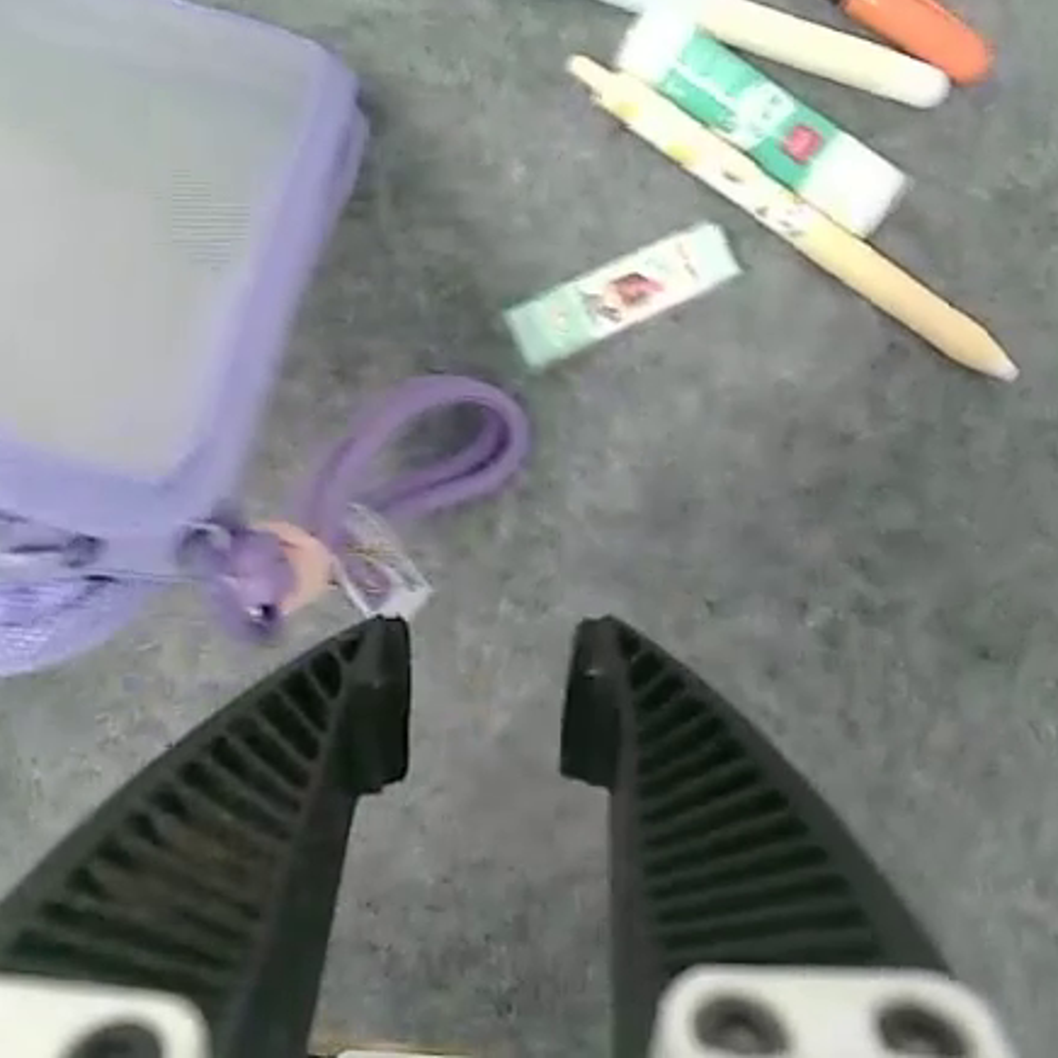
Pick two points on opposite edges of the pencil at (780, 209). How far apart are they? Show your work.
True size ≈ 14.2 cm
Opposite edges: (572, 59), (1012, 378)
Size in the image = √((1012 − 572)² + (378 − 59)²) = 543 px
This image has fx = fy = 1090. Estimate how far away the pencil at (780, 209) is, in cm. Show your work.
Distance from the camera = focal length × true size / size in the image = 1090 × 14.2 / 543 = 28.5 cm
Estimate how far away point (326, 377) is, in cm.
28.5
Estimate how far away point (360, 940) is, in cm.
27.3
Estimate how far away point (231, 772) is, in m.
0.101
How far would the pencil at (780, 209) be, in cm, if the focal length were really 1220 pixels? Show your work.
Distance from the camera = focal length × true size / size in the image = 1220 × 14.2 / 543 = 31.9 cm
